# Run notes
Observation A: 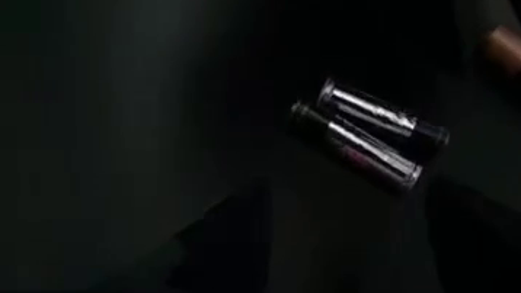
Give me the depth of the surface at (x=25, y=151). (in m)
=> roughly 0.142 m
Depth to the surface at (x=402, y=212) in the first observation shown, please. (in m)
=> roughly 0.144 m
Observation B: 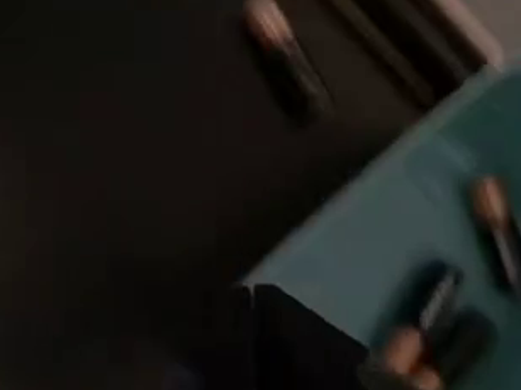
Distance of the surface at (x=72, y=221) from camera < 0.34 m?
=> yes
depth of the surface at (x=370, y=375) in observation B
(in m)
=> roughly 0.069 m
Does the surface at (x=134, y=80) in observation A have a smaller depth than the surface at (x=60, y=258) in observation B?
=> yes
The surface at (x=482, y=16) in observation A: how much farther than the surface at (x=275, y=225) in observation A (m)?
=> roughly 0.034 m
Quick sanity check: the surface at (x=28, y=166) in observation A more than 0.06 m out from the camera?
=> yes
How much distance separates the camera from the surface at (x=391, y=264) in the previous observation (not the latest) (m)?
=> roughly 0.137 m
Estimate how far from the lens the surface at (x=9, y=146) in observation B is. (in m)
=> roughly 0.199 m
